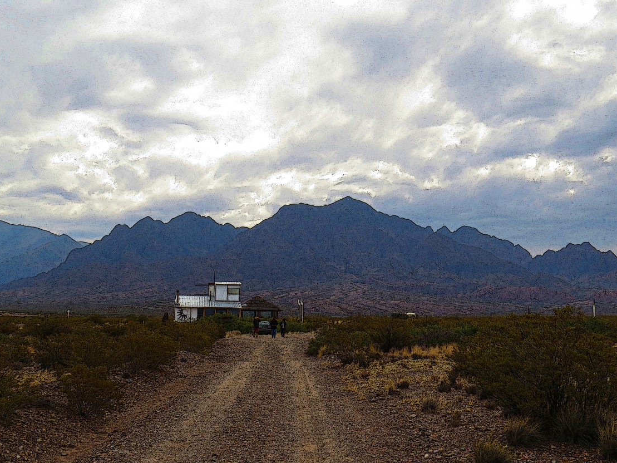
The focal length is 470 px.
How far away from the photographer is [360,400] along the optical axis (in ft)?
43.1

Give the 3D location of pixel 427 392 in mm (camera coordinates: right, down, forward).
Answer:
(3471, 4704, 13532)

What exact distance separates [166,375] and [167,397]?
3.34 meters

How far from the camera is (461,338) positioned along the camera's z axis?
73.3ft

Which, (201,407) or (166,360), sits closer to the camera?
(201,407)

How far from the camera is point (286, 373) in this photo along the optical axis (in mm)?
18200

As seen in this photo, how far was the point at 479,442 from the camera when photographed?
795 centimetres

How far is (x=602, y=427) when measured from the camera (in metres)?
7.94

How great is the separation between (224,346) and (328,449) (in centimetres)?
2121

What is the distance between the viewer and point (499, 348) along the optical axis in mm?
10739

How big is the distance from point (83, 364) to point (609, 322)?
33.8m

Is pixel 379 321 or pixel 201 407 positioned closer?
pixel 201 407

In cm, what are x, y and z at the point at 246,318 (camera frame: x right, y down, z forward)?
(-712, 1005, 5435)

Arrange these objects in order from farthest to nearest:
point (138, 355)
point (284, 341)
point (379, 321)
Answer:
point (284, 341), point (379, 321), point (138, 355)

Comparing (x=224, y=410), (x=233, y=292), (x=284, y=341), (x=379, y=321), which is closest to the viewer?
(x=224, y=410)

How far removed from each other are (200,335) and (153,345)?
338 inches

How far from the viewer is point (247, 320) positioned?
50.8 meters

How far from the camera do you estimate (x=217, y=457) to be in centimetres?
820

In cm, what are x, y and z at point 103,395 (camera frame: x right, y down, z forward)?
(-474, 380, 1096)

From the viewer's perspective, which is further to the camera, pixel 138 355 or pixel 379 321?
pixel 379 321

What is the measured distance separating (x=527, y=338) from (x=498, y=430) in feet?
6.31

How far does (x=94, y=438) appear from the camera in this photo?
385 inches

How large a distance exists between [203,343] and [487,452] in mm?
18671
